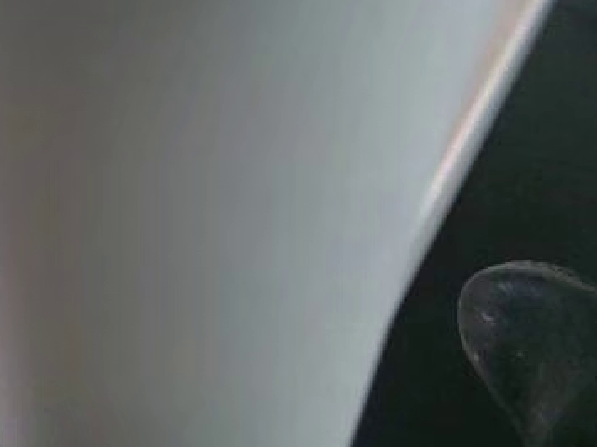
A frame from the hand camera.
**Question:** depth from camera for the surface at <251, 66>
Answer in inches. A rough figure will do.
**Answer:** About 2 in.

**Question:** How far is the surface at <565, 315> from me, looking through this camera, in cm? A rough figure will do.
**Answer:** That's 8 cm.

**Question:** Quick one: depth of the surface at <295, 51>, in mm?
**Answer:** It's 62 mm away.

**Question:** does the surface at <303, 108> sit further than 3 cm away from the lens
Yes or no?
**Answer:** yes

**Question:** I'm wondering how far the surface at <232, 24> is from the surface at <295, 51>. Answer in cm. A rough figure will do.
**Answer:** About 1 cm.

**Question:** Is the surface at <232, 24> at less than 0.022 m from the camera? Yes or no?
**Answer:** no

